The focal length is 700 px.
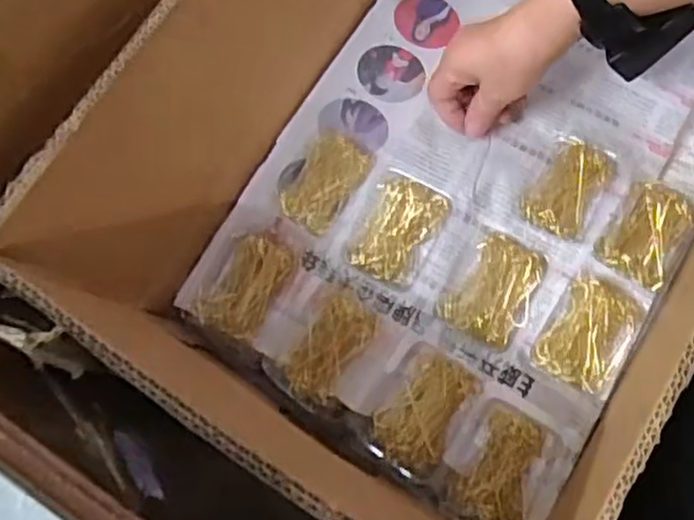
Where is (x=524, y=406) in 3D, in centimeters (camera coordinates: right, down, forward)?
(12.5, 9.9, 49.0)

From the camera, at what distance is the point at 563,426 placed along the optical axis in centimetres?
48.4

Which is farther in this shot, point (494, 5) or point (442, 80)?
point (494, 5)

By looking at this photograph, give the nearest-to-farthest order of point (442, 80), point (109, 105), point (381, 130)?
1. point (109, 105)
2. point (442, 80)
3. point (381, 130)

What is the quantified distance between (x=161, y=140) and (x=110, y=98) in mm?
68

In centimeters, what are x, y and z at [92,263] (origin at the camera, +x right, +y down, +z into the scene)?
(-14.1, -0.3, 46.8)

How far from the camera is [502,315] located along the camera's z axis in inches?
19.78

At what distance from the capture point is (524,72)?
1.494ft

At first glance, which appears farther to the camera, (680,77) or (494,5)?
(494,5)

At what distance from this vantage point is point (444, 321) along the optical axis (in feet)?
1.68

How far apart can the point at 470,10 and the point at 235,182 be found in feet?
0.78

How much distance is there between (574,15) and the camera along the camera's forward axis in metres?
0.41

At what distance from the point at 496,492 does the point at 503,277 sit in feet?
0.46

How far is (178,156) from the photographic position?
1.621ft

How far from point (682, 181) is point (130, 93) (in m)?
0.38

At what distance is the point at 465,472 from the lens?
1.659 ft

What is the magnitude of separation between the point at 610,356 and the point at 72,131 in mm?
355

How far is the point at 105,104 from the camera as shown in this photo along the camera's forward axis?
0.40 meters

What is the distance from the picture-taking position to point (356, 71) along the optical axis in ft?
1.89

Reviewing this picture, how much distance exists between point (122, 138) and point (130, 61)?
48 mm

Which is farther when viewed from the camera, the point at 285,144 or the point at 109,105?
the point at 285,144

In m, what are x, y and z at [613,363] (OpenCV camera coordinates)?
(0.185, 0.072, 0.475)

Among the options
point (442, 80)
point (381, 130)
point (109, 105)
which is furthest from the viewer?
point (381, 130)
